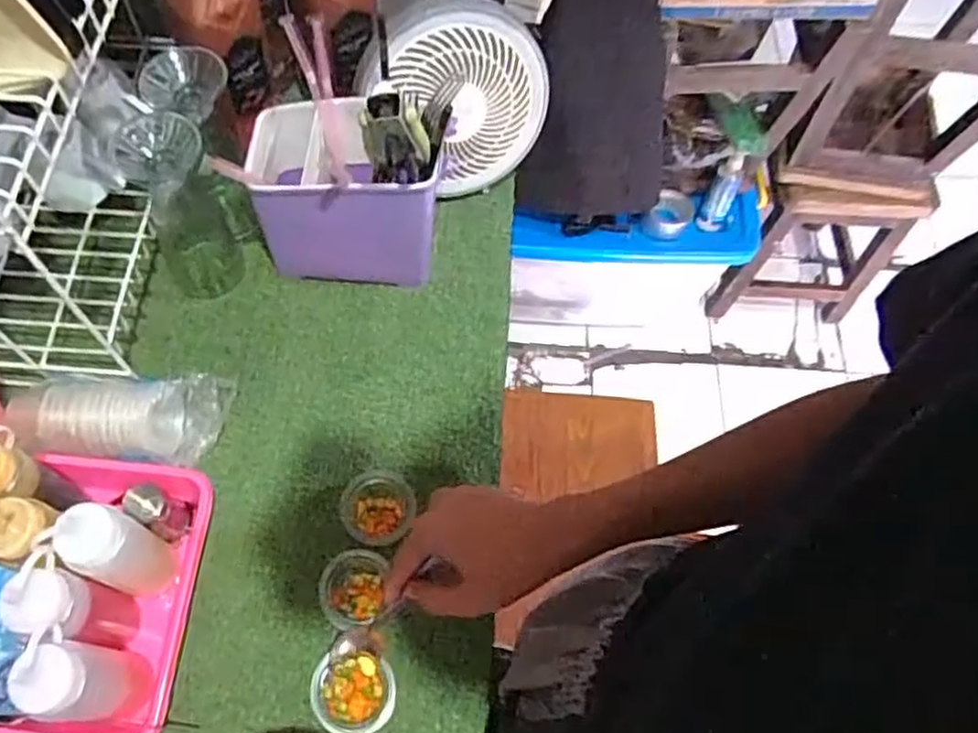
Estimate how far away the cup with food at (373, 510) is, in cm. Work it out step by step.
Edges: (339, 509), (416, 509)
True size ~ 6.7 cm
Size in the image = 416 - 339 = 77 px
Focal length ~ 730 px
Distance = focal length * true size / size in the image = 730 * 6.7 / 77 = 63.5 cm
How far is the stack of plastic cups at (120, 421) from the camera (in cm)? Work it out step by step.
Edges: (4, 419), (226, 419)
True size ~ 20.1 cm
Size in the image = 226 - 4 = 222 px
Distance = focal length * true size / size in the image = 730 * 20.1 / 222 = 66.1 cm
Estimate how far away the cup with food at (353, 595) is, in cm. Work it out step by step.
Edges: (353, 548), (353, 629)
True size ~ 6.7 cm
Size in the image = 629 - 548 = 81 px
Distance = focal length * true size / size in the image = 730 * 6.7 / 81 = 60.4 cm
